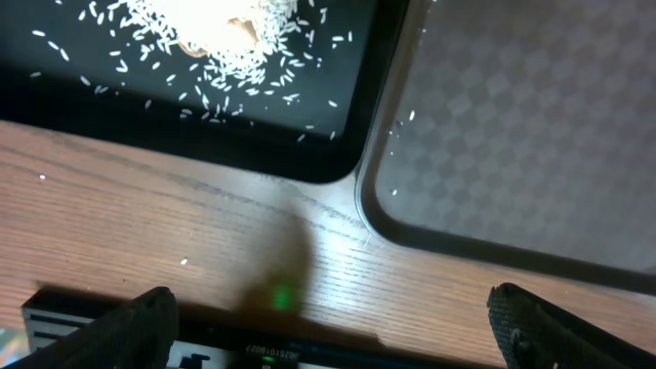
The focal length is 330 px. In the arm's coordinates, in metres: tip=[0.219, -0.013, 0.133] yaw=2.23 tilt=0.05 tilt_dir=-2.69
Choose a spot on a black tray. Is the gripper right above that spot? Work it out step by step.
Black tray: at (48, 101)
Spot straight below the gripper: (327, 167)
Error right in the image ≈ -0.175 m
Error up in the image ≈ 0.034 m
Image right, in the arm's axes = (cos(yaw), sin(yaw)) = (cos(2.23), sin(2.23)) = (-0.612, 0.790)
Image up, in the arm's axes = (-sin(yaw), cos(yaw)) = (-0.790, -0.612)
Move = error right × image right + error up × image up = -0.175 × (-0.612, 0.790) + 0.034 × (-0.790, -0.612) = (0.080, -0.159) m
Target = tip + move = (0.219, -0.013) + (0.080, -0.159) = (0.299, -0.172) m
Length of the move = √(0.080² + (-0.159)²) = 0.178 m
Lined up (within 0.02 m)? 0.178 ≥ 0.02, so no
